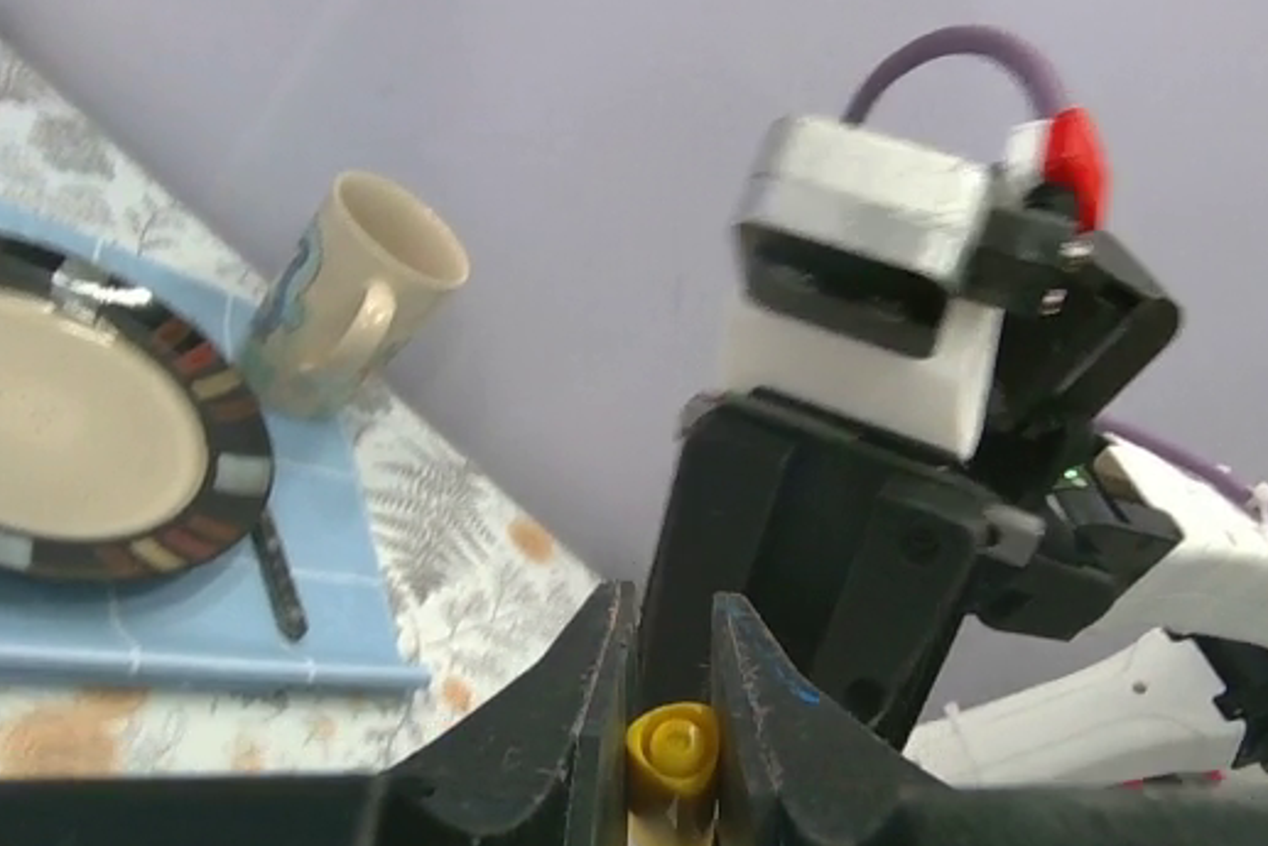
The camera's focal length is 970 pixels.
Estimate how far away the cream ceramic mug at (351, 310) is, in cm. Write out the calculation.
Actual span ≈ 7.7 cm
Endpoints: (295, 257), (394, 351)
Span in the image = √((394 - 295)² + (351 - 257)²) = 137 px
Distance = focal length · actual span / span in the image = 970 · 7.7 / 137 = 54.5 cm
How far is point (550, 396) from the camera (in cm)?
73.3
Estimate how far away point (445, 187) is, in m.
0.681
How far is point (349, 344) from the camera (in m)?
0.523
